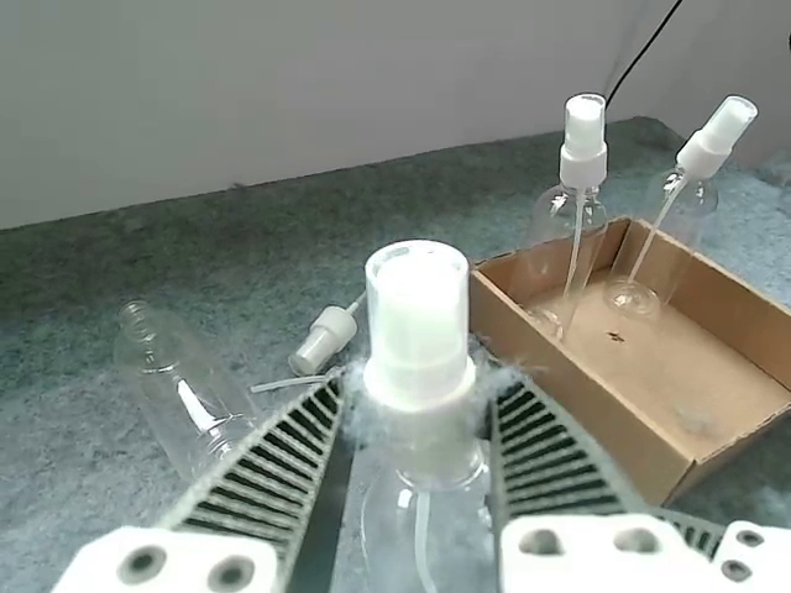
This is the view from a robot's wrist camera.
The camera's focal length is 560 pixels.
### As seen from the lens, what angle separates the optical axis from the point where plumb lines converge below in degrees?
51

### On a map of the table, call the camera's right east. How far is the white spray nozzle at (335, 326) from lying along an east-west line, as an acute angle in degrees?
59

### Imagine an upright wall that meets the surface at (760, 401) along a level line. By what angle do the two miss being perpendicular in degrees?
1

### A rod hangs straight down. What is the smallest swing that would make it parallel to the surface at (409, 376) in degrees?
15

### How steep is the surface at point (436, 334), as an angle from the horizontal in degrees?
76

